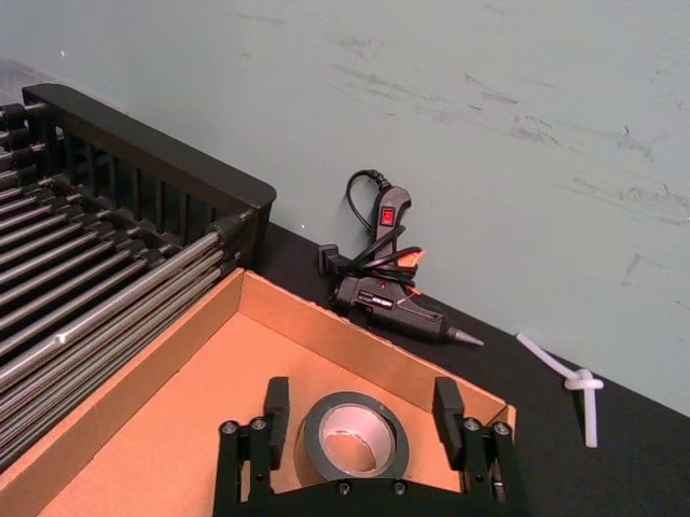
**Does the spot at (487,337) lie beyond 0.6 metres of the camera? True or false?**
False.

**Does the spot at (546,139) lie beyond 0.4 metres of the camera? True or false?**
False.

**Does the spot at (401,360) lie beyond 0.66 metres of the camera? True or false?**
False.

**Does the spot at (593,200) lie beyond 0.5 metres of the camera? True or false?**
False.

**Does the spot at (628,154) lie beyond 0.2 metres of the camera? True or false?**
True.

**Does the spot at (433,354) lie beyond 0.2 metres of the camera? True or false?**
True.

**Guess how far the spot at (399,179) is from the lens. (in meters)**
Approximately 0.342 metres.

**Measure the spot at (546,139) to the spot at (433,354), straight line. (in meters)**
Approximately 0.177 metres.

